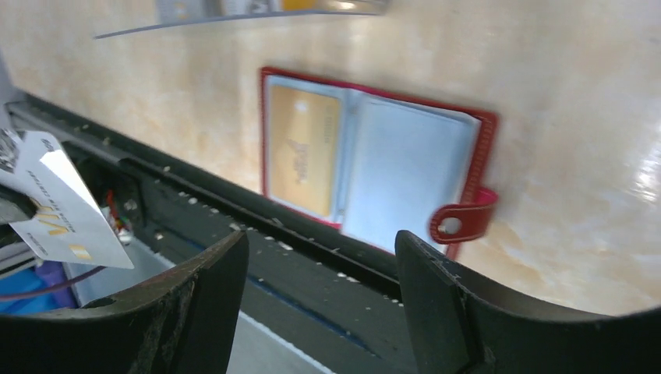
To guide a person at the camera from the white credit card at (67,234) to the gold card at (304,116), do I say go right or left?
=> right
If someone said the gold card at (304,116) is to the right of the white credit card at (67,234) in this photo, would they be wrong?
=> no
